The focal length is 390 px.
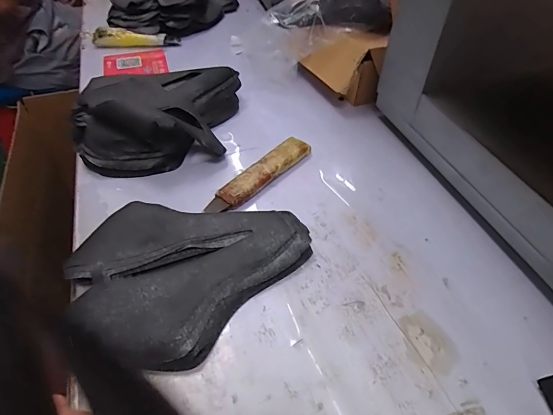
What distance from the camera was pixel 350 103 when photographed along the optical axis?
0.668 m

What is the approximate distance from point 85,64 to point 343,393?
0.807m

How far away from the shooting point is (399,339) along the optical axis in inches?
14.97

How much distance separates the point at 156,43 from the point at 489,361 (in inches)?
30.78

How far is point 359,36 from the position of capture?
62.8 cm

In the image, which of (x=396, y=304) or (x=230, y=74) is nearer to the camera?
(x=396, y=304)

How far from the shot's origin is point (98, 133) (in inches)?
20.21

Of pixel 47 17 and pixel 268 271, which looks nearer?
pixel 268 271

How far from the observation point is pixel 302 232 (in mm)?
443

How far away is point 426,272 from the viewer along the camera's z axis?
437mm

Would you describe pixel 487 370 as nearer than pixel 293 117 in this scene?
Yes

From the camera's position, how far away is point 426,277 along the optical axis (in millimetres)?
432

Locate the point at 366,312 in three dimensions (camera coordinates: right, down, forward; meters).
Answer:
(0.090, 0.105, 0.398)

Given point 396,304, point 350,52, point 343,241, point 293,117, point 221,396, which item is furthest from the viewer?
point 293,117

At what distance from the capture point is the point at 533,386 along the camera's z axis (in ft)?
1.172

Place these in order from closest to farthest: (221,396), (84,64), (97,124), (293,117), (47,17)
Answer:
1. (221,396)
2. (97,124)
3. (293,117)
4. (84,64)
5. (47,17)

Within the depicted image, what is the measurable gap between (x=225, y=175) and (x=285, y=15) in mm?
309

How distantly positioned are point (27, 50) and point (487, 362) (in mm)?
1433

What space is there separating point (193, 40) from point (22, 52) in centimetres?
73.8

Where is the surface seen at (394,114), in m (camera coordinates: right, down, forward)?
(0.174, -0.137, 0.589)

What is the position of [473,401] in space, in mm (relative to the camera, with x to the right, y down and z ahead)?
(167, 165, 346)

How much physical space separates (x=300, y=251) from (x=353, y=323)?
91 millimetres

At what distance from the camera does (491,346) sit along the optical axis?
0.382 metres
